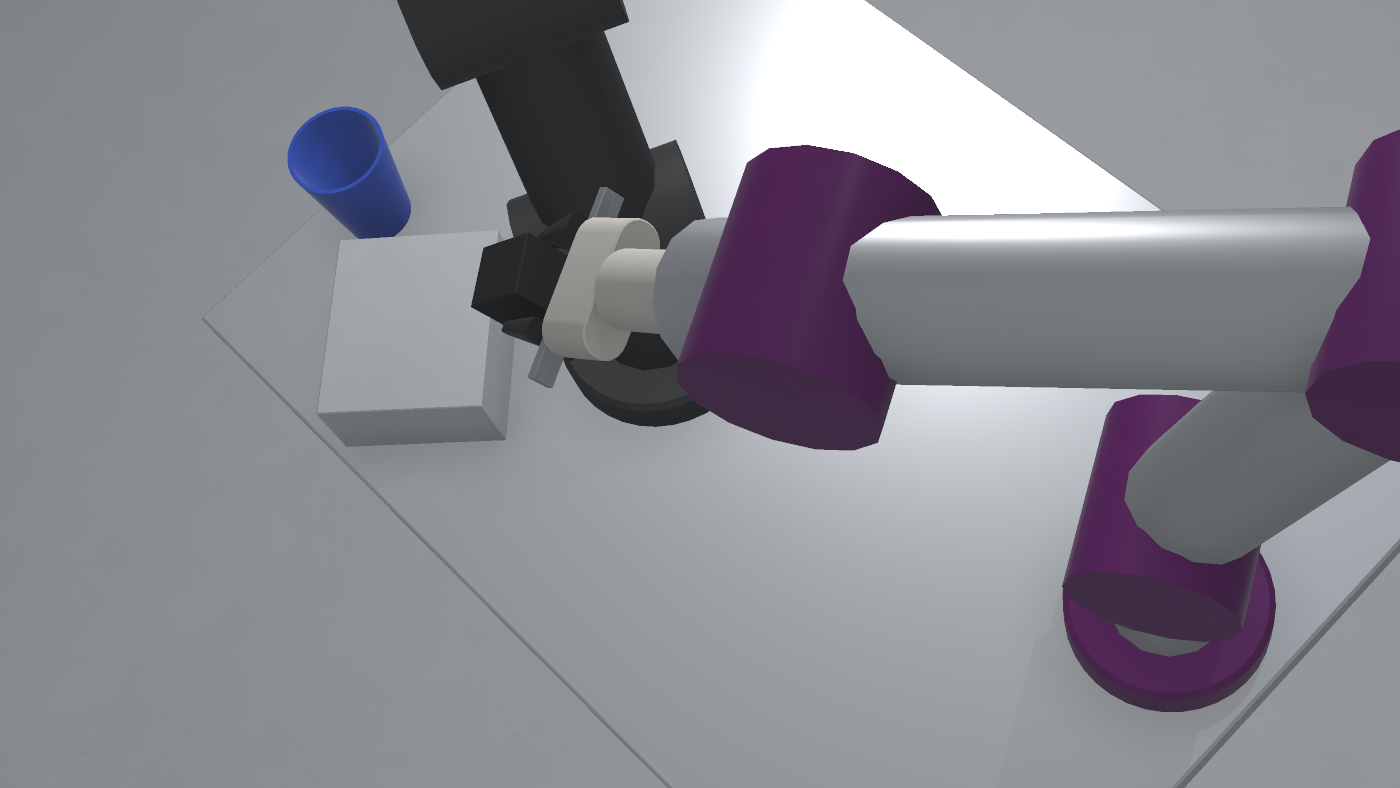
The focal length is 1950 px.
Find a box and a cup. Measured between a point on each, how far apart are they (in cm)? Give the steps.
Box: pixel (413, 344), depth ≈ 138.4 cm
Cup: pixel (343, 160), depth ≈ 148.5 cm
Difference across the image ≈ 15.8 cm
Depth difference = 148.5 − 138.4 = 10.1 cm
Total distance = √(difference across the image² + depth difference²) = √(15.8² + 10.1²) = 18.8 cm
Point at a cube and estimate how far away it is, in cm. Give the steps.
Pixel: (517, 278)
Edges: (499, 321), (531, 235)
Size in the image = √((531 − 499)² + (321 − 235)²) = 92 px
Actual size ≈ 5.2 cm
Depth = focal length × actual size ÷ size in the image = 1950 × 5.2 ÷ 92 = 110.2 cm
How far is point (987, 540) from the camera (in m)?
1.304
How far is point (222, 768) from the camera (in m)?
2.031
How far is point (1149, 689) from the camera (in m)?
1.207
